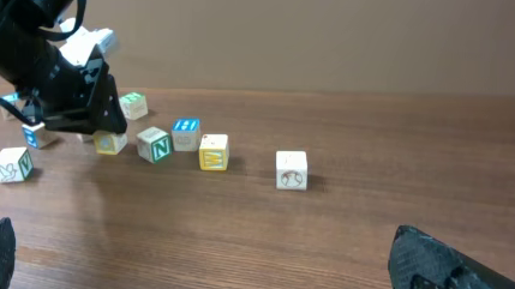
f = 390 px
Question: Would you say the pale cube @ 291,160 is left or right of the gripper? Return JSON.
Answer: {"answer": "right"}

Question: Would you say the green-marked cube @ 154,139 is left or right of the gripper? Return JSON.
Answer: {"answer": "left"}

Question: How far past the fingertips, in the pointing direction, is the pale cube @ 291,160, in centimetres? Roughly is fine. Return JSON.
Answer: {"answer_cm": 27}

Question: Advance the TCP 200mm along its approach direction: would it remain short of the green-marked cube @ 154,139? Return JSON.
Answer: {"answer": true}

